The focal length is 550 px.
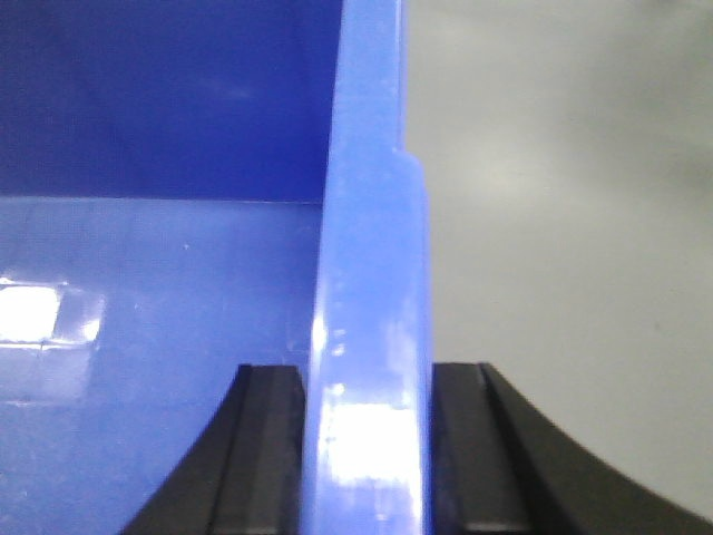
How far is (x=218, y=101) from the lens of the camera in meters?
0.251

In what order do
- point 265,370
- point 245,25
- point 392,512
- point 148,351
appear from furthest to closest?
point 148,351 → point 245,25 → point 265,370 → point 392,512

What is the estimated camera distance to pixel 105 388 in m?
0.277

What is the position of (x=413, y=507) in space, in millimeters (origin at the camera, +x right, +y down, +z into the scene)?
(9, 39, 87)

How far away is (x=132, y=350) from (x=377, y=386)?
0.710 feet

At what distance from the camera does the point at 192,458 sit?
0.084 meters

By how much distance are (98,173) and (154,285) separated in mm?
69

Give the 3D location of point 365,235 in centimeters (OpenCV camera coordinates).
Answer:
(0.2, -0.3, 10.9)

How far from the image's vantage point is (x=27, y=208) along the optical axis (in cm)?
32.1

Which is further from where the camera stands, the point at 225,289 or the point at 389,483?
the point at 225,289

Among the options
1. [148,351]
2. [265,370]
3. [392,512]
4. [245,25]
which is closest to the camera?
[392,512]

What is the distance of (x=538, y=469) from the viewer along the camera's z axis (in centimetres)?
7.7

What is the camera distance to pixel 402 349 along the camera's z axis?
0.103 metres

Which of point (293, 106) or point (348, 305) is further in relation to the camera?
point (293, 106)

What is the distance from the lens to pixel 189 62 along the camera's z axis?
0.231 m

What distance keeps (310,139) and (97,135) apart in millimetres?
105

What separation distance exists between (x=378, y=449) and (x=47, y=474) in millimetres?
229

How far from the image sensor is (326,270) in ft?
0.379

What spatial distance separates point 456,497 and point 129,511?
0.199 metres

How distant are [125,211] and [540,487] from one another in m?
0.294

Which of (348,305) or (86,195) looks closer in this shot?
(348,305)

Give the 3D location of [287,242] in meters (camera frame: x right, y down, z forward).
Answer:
(-0.038, -0.006, 0.307)

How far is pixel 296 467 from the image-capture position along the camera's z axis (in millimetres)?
91
